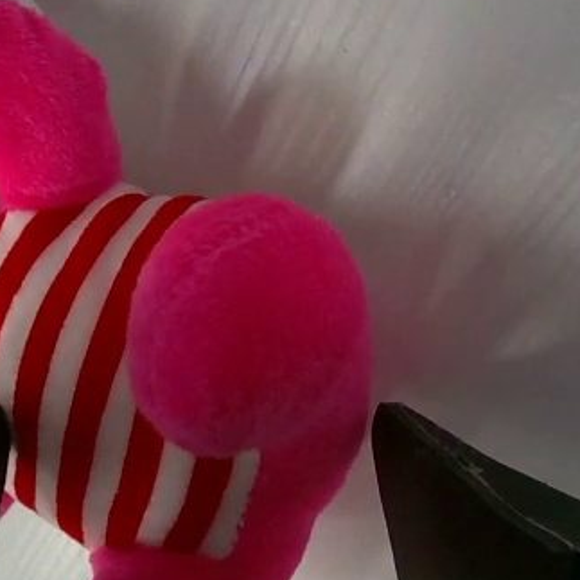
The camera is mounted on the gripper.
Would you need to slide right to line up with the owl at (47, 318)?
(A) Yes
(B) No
B
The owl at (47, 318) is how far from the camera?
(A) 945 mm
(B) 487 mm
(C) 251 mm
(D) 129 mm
D
